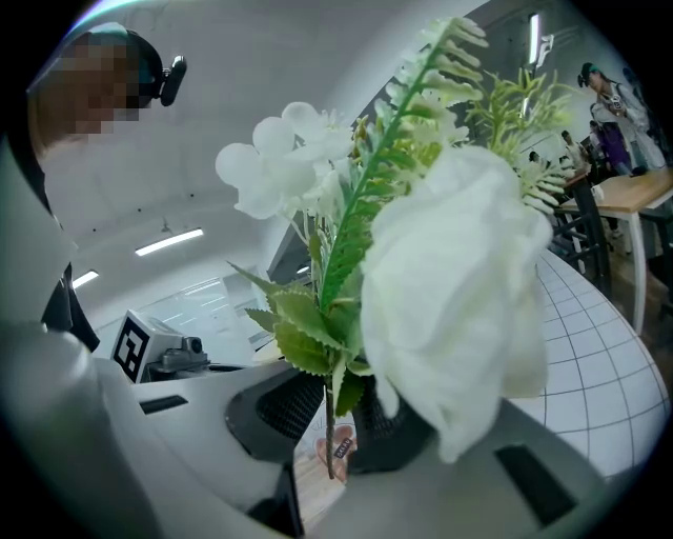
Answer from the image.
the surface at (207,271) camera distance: 292.0 centimetres
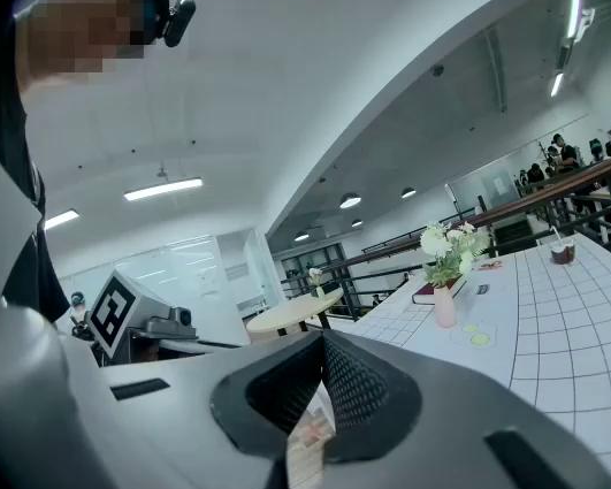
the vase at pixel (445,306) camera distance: 38.7 centimetres
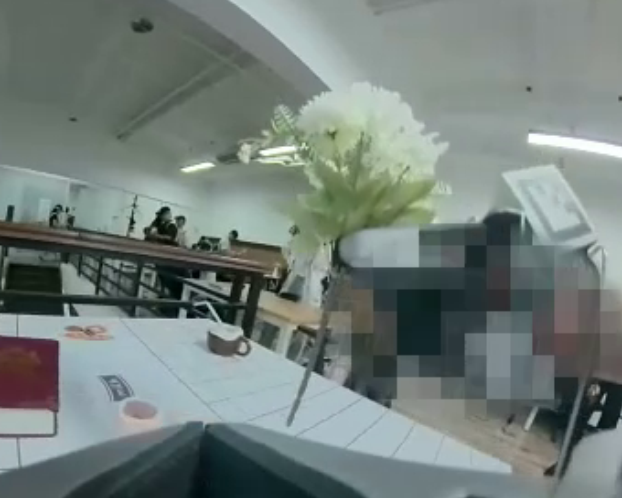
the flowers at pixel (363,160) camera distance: 22.9 centimetres
